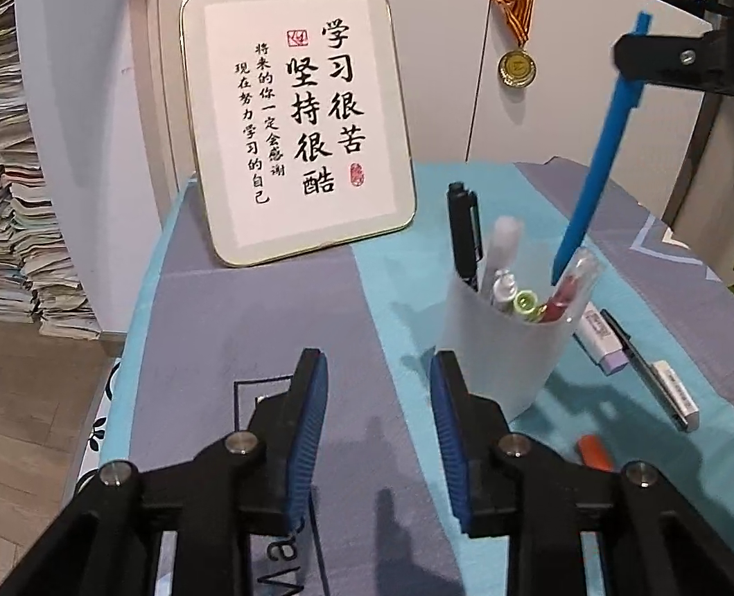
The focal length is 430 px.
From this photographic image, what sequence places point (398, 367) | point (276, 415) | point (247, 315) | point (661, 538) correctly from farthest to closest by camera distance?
1. point (247, 315)
2. point (398, 367)
3. point (276, 415)
4. point (661, 538)

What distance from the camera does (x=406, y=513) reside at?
7.90 inches

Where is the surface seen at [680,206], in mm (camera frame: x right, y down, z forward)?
(771, -206, 819)

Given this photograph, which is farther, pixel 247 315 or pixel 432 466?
pixel 247 315

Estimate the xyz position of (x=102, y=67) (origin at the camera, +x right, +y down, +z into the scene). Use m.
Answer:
(-0.400, -0.328, 0.471)

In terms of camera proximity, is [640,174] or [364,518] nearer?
[364,518]

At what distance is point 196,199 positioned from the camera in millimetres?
415

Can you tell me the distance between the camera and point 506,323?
183mm

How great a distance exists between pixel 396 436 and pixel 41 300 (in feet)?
3.416

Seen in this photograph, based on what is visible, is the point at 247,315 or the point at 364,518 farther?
the point at 247,315

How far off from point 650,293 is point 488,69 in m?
0.452

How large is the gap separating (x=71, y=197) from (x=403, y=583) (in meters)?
0.761

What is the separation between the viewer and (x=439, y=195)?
45.0 centimetres

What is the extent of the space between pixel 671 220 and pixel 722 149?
0.760ft

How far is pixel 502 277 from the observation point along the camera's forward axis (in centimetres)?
16.9

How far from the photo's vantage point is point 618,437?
0.760 ft

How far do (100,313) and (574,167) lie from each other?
954 mm

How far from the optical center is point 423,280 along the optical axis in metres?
0.344

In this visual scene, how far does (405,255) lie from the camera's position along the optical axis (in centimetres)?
36.7

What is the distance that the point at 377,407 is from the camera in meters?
0.253

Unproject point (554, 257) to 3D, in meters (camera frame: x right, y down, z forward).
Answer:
(0.105, -0.021, 0.220)

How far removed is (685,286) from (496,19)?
48.4 centimetres

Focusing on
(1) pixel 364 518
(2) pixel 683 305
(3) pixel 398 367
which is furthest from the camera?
(2) pixel 683 305
